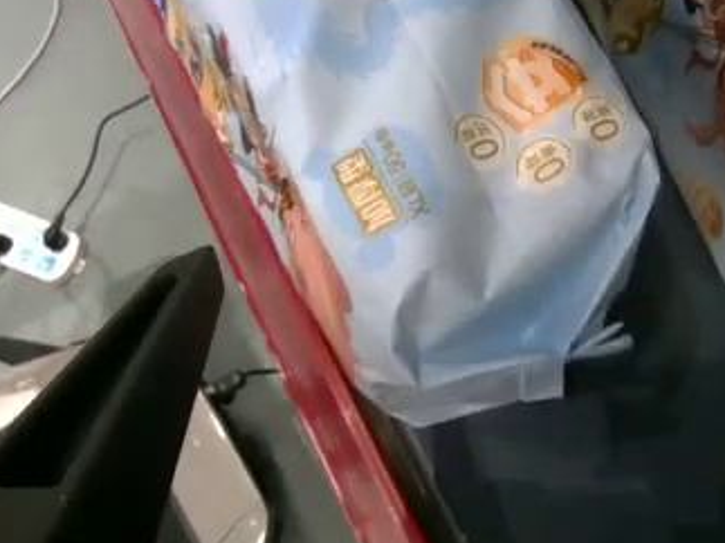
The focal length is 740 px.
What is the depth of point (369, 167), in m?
0.142
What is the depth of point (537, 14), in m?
0.150
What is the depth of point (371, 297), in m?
0.138
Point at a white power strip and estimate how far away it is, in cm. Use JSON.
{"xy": [52, 265], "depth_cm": 116.5}
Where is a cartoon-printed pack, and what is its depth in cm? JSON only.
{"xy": [432, 131], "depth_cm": 14.2}
